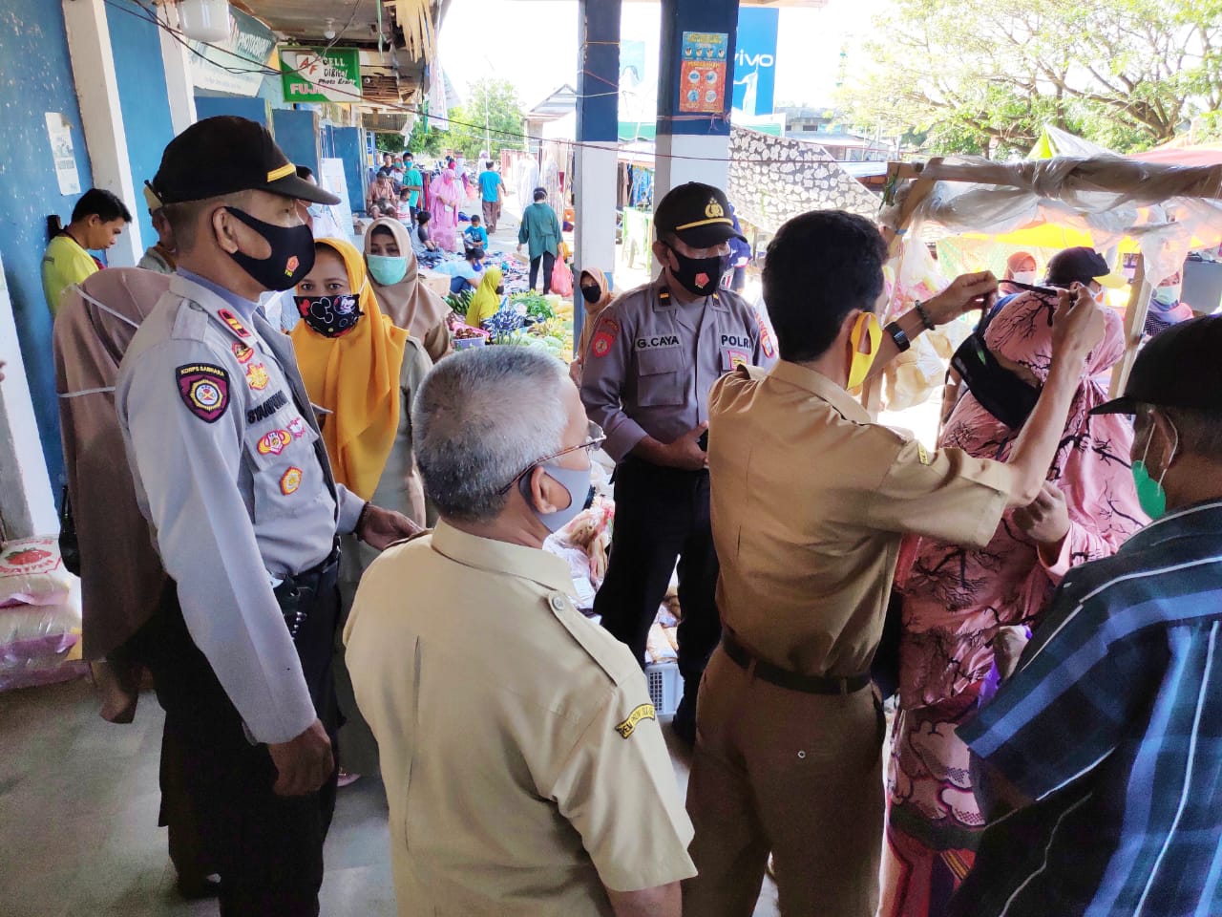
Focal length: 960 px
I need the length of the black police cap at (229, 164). 10.0 in
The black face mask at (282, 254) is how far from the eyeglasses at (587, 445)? 25.1 in
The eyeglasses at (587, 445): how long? 5.8 in
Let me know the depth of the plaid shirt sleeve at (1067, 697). 39.2 in
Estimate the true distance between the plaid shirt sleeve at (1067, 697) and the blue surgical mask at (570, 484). 22.2 in
